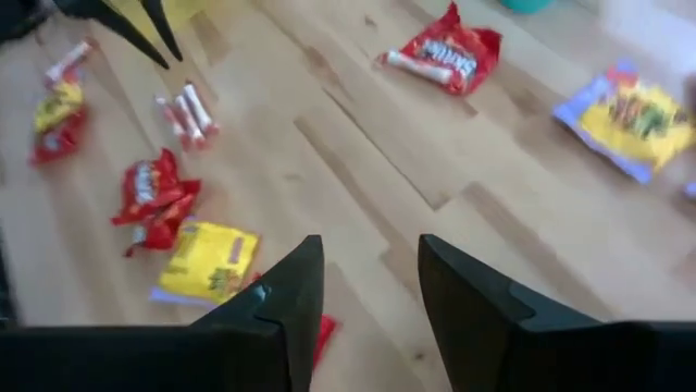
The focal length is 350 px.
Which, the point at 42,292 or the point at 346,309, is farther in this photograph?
the point at 42,292

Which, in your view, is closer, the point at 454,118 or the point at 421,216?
the point at 421,216

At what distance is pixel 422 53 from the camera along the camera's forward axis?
1.079ft

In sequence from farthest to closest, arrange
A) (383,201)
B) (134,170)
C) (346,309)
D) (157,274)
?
(134,170) > (157,274) > (383,201) > (346,309)

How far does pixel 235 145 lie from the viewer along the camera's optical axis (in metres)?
0.348

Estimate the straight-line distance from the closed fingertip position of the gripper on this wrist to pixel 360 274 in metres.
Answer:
0.174

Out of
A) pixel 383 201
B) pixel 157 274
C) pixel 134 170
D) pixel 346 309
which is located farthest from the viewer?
pixel 134 170

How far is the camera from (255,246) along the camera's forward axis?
11.86 inches

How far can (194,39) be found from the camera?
1.360 feet

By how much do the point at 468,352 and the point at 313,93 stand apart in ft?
1.013

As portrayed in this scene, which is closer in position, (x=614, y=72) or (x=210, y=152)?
(x=614, y=72)

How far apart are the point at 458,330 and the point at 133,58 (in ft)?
1.613

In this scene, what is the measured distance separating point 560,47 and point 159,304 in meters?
0.416

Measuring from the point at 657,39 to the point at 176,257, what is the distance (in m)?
0.438

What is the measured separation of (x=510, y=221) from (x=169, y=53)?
15.80 inches

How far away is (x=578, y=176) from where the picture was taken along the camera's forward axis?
267 millimetres

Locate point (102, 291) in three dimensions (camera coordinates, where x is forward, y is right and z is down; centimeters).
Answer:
(32.3, -22.5, 8.9)

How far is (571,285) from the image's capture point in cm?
24.3

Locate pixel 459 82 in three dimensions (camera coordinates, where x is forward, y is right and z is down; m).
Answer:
(0.305, 0.097, -0.097)

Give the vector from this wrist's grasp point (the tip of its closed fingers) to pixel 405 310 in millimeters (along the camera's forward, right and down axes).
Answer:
(152, 32, 67)

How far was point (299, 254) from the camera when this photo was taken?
9.1cm

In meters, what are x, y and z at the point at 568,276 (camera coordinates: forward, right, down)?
(0.245, 0.155, 0.056)

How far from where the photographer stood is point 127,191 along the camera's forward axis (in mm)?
341

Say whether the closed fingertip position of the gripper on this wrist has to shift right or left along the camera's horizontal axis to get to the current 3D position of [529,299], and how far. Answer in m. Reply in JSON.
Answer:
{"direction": "right", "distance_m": 0.025}

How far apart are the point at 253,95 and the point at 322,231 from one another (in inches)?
6.58

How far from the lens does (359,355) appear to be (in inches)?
10.16

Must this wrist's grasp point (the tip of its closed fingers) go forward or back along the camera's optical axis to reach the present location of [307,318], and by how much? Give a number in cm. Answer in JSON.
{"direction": "back", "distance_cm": 3.5}
